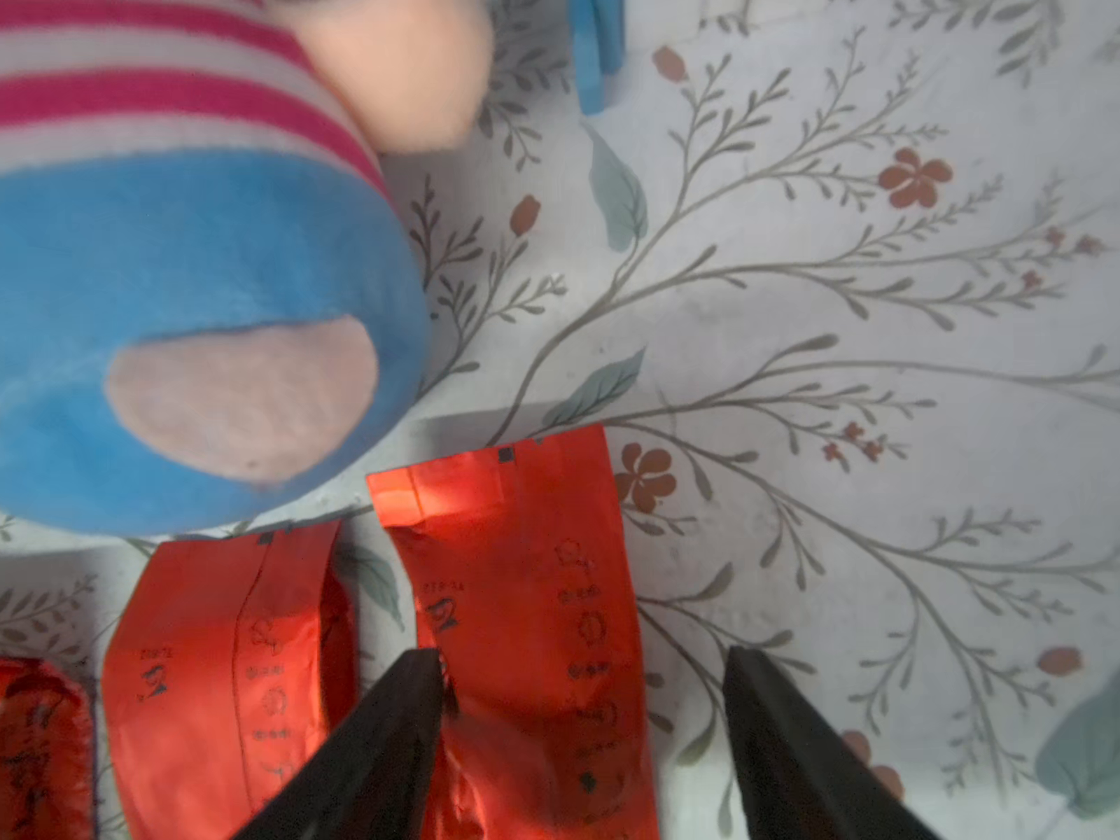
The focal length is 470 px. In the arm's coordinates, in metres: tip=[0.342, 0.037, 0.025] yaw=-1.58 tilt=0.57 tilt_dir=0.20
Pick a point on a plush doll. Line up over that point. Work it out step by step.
Plush doll: at (169, 254)
Going straight down, the gripper lands at: (594, 647)
Gap right in the image ~ -0.048 m
Gap up in the image ~ 0.066 m
Image right, in the arm's axes = (cos(yaw), sin(yaw)) = (cos(-1.58), sin(-1.58)) = (-0.009, -1.000)
Image up, in the arm's axes = (-sin(yaw), cos(yaw)) = (1.000, -0.009)
Move = gap right * image right + gap up * image up = -0.048 * (-0.009, -1.000) + 0.066 * (1.000, -0.009) = (0.066, 0.047) m
New position = tip + move = (0.342, 0.037) + (0.066, 0.047) = (0.408, 0.084) m
Distance to move = sqrt(0.066**2 + 0.047**2) = 0.081 m
Lined up to begin with (within 0.02 m)? 0.081 >= 0.02, so no
